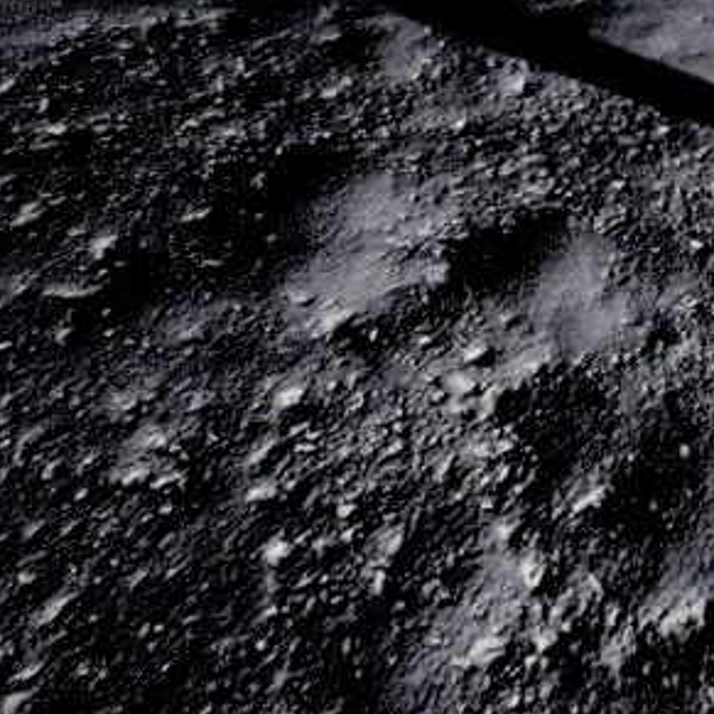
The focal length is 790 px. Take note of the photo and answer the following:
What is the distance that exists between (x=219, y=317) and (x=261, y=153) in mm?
1084

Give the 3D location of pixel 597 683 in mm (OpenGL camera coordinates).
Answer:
(643, -829, -2155)

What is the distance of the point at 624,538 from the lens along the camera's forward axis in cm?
241

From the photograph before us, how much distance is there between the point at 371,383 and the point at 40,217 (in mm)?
1560

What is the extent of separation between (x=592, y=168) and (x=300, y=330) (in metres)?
1.72

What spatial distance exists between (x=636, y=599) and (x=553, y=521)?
1.05 feet

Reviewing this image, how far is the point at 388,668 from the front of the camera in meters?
2.22

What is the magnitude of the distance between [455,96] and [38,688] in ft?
10.4

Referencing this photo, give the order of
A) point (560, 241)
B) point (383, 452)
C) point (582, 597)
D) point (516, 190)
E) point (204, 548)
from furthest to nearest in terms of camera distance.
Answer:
point (516, 190) → point (560, 241) → point (383, 452) → point (204, 548) → point (582, 597)

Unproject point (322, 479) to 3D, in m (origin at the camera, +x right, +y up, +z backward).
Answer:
(-0.08, -0.35, -2.59)

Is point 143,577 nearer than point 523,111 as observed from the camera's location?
Yes

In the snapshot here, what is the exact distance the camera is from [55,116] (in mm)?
3825

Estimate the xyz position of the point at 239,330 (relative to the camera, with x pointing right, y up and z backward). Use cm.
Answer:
(-41, 12, -301)

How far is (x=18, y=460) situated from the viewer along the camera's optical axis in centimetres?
262

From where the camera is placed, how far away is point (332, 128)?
391cm

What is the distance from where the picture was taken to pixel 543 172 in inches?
144

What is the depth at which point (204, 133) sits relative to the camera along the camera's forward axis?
151 inches

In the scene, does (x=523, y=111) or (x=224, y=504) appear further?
(x=523, y=111)

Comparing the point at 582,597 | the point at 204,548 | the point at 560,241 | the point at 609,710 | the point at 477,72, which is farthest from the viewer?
the point at 477,72

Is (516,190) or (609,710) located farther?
(516,190)

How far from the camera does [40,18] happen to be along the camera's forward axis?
445 cm

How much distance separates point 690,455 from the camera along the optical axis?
2.58 metres

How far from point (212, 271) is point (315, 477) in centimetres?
103
